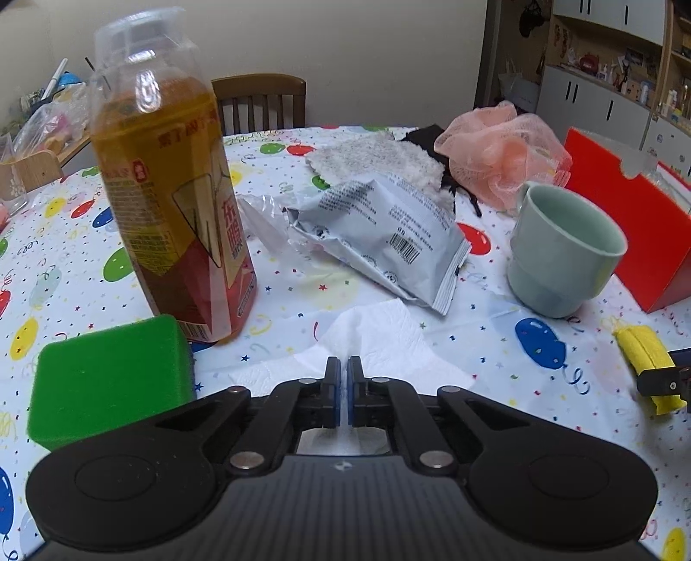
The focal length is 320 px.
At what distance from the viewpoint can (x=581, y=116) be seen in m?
1.522

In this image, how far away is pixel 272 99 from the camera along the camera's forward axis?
0.935m

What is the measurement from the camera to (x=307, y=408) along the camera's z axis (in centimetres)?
9.6

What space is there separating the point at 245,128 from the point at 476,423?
1174mm

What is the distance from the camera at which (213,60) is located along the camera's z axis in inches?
32.09

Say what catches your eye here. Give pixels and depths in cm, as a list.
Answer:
- tea bottle [169,185]: 11.8 cm
- tabletop [301,279]: 23.4 cm
- green sponge [108,380]: 13.3 cm
- white tissue [380,341]: 18.5 cm

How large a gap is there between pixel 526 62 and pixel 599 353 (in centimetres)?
307.4

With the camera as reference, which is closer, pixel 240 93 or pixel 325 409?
pixel 325 409

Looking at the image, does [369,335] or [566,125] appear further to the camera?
[566,125]

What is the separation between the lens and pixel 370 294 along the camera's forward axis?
8.87 inches

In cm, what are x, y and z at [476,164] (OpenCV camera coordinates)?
(13.9, -12.9, 30.0)

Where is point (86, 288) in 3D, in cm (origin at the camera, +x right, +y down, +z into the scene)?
(-22.7, 0.0, 22.1)

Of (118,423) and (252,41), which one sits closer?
(118,423)

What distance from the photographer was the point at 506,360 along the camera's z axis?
185 mm

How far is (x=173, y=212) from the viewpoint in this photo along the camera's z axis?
12.7 centimetres

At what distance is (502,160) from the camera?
0.286 metres

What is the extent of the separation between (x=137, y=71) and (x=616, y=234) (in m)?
0.307

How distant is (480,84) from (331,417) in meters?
3.280
